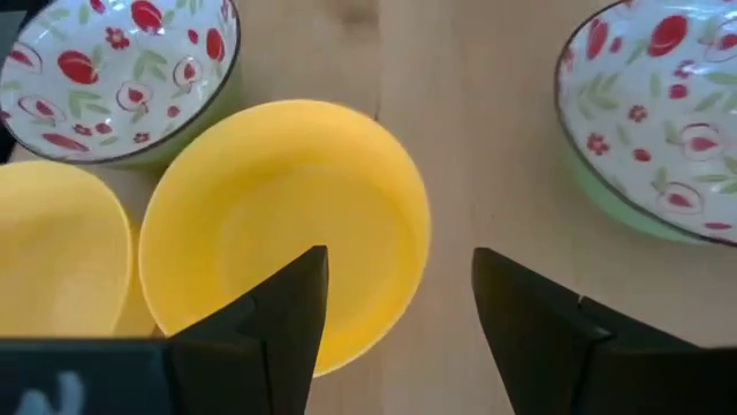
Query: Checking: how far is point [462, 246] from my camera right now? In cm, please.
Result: 22.0 centimeters
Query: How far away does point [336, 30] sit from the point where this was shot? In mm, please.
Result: 313 millimeters
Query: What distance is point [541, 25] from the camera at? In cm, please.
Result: 29.4 centimeters
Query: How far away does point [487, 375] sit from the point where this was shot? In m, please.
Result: 0.186 meters
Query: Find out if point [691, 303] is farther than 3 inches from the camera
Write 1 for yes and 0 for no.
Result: 1
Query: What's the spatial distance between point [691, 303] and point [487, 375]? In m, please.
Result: 0.115 meters
